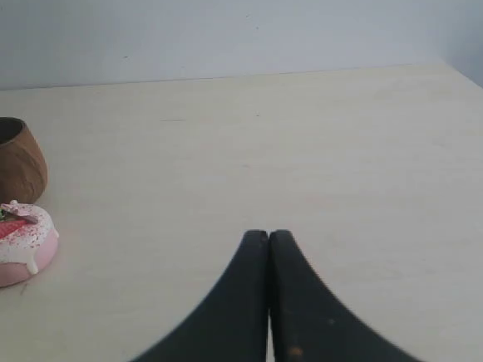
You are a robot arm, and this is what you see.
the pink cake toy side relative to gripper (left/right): left
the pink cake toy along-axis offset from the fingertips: 17.9 cm
